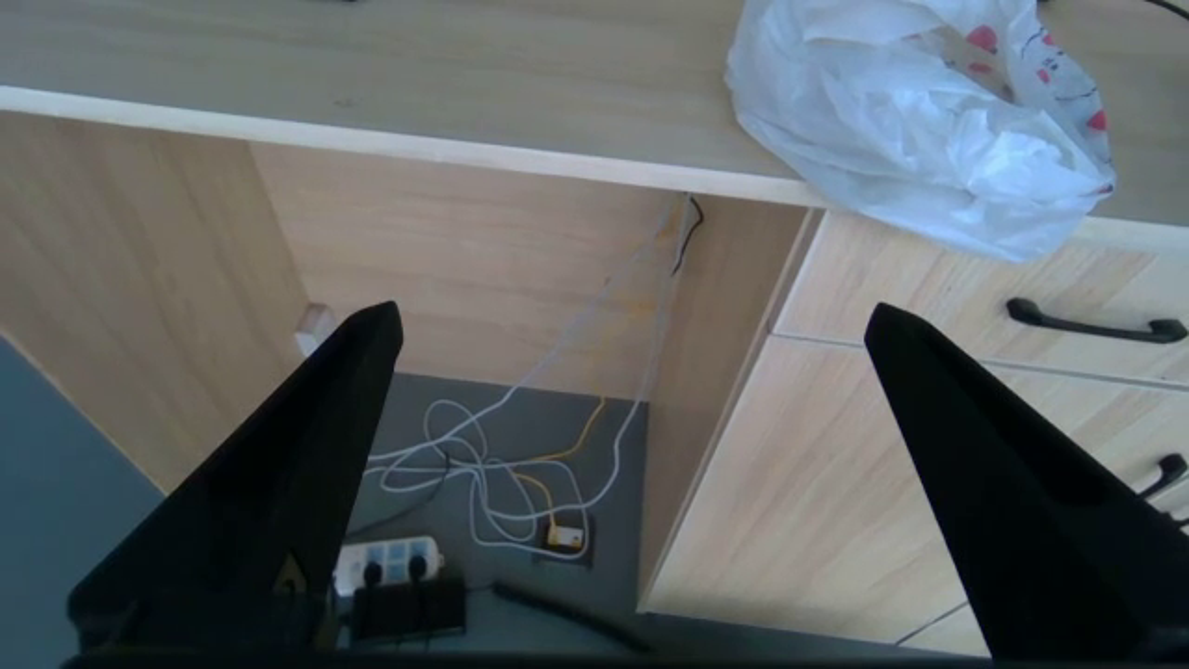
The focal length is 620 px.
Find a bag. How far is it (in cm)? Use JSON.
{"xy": [918, 101], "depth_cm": 32.7}
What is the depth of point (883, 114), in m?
0.336
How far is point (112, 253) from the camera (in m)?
0.748
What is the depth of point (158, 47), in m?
0.461
